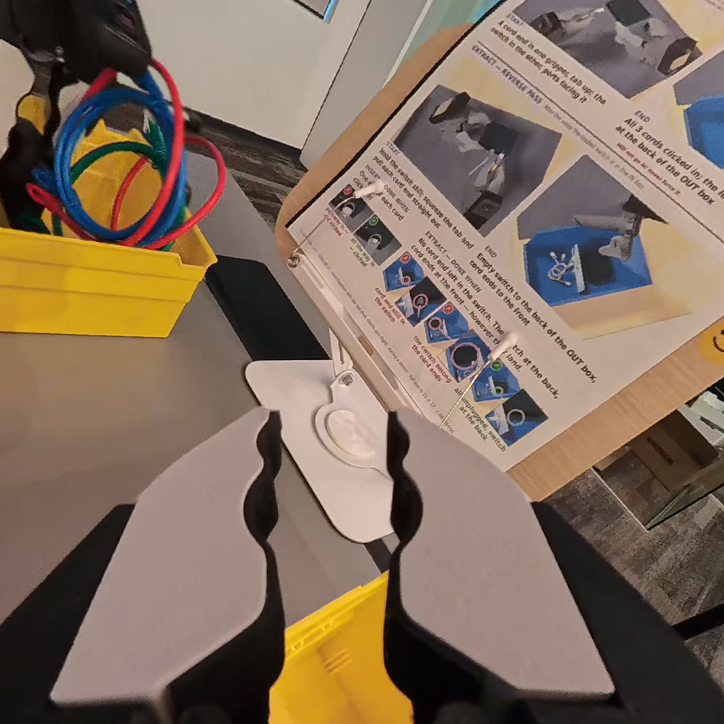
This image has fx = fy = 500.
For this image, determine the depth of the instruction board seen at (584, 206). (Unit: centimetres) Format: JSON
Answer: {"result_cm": 35.9}
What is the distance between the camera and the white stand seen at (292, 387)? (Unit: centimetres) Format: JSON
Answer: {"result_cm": 53.7}
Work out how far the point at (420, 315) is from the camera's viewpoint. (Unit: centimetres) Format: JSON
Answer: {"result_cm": 39.1}
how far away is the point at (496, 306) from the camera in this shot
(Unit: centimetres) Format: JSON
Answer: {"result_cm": 36.9}
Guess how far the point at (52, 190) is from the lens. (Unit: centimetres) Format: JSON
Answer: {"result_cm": 42.2}
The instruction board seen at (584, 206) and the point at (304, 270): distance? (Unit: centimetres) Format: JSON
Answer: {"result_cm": 20.7}
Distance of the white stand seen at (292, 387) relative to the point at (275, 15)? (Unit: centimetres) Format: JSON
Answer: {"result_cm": 318.5}
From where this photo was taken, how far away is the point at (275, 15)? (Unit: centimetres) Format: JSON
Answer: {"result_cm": 308.0}
